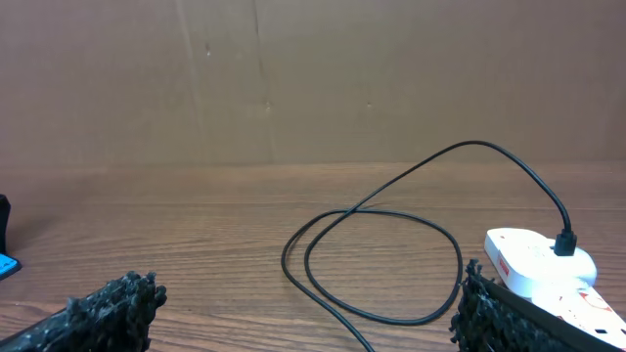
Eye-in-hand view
How far is the socket at (538, 264) from the brown wall at (313, 79)? Use inches. A rough figure will do. Spell it out.

Seventeen inches

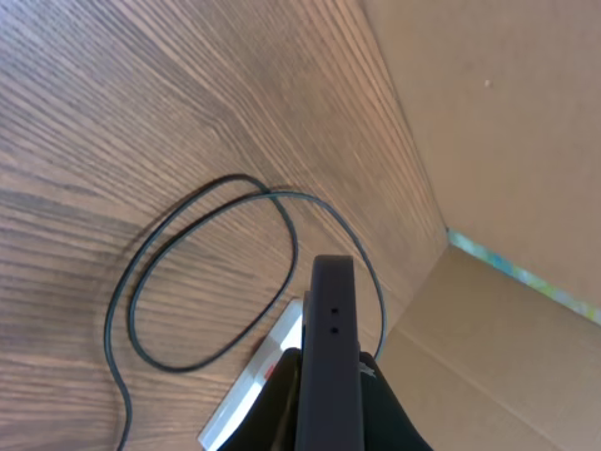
How far is point (293, 80) from point (443, 236)? Use inches. A rough figure will do. Spell it out.

Twenty-two inches

